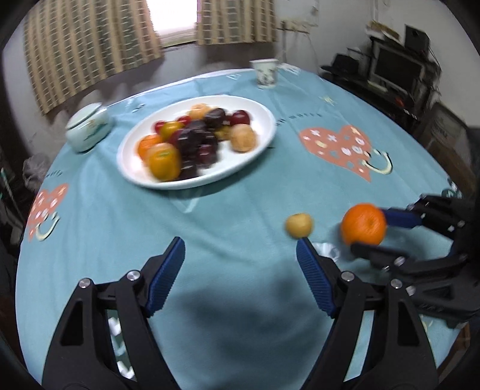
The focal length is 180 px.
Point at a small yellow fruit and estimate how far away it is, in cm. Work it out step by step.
Position in the image: (299, 225)
Edge pixels: (284, 229), (313, 222)
Size in the image = √((313 - 284)² + (229 - 222)²) = 30 px
Physical size ≈ 2.9 cm
Distance = focal length · physical size / size in the image = 180 · 2.9 / 30 = 17.4 cm
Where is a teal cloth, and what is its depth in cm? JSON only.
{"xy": [240, 216], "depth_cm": 19.6}
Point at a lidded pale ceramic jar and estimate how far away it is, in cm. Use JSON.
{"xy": [87, 127], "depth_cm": 29.1}
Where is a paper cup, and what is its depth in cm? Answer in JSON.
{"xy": [265, 73], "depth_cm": 41.9}
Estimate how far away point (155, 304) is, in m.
0.064
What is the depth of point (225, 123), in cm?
26.6
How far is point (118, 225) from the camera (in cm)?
19.2
